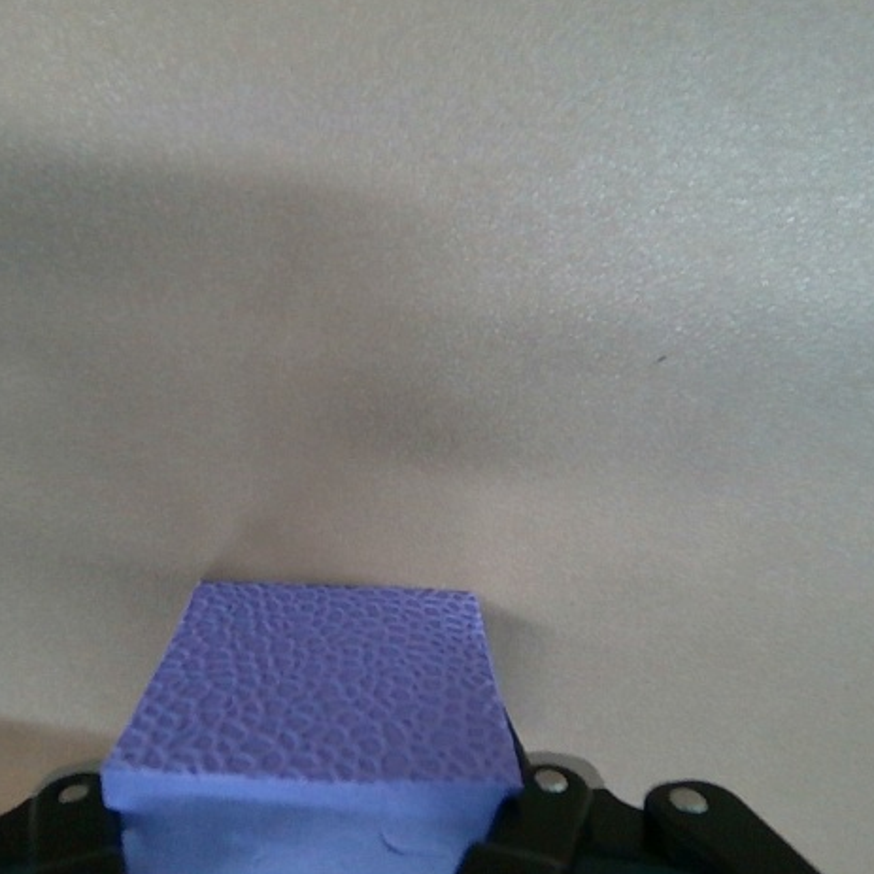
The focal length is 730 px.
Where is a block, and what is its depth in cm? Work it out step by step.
Position in the image: (318, 739)
Endpoints: (121, 738), (510, 738)
Apparent size = 510 - 121 = 389 px
Actual size ≈ 5.8 cm
Distance from the camera = focal length · actual size / apparent size = 730 · 5.8 / 389 = 10.9 cm
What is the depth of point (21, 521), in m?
0.155
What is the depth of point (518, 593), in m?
0.156
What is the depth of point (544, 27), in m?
0.125
